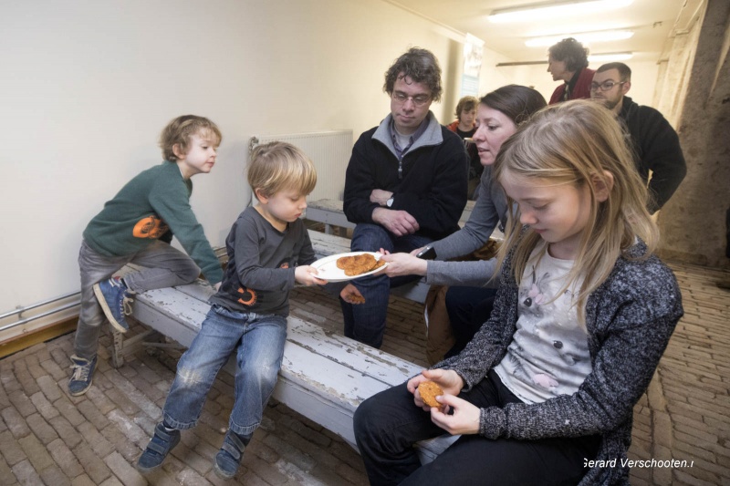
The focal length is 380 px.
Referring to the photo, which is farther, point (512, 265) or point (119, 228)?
point (119, 228)

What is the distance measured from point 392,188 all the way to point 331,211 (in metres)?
1.42

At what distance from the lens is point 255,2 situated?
341 centimetres

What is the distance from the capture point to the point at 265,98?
3.76 meters

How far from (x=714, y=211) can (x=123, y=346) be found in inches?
224

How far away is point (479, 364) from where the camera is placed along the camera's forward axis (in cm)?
118

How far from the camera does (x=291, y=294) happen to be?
3.20 meters

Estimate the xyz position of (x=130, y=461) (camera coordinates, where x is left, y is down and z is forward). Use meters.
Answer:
(0.99, 0.93, 1.62)

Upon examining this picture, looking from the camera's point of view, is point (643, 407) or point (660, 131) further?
point (660, 131)

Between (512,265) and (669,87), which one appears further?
(669,87)

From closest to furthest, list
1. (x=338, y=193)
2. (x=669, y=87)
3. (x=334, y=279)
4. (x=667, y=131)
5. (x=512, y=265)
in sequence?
(x=512, y=265) < (x=334, y=279) < (x=667, y=131) < (x=338, y=193) < (x=669, y=87)

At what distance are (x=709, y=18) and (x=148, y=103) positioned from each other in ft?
18.5

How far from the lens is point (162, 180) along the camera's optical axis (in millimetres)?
1970

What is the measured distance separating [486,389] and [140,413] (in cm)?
169

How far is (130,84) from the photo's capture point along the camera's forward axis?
8.78 ft

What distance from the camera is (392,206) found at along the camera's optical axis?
2.24m

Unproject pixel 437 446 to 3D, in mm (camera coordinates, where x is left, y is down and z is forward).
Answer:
(-217, 607, 1139)

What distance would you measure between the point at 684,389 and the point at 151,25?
4.21 meters

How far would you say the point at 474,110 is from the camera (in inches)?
188

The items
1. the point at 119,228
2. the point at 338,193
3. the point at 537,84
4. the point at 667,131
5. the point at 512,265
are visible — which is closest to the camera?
the point at 512,265

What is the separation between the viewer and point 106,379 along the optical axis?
2.12m

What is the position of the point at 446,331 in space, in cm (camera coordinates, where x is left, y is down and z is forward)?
(-40, 43, 187)

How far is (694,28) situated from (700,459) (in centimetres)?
616
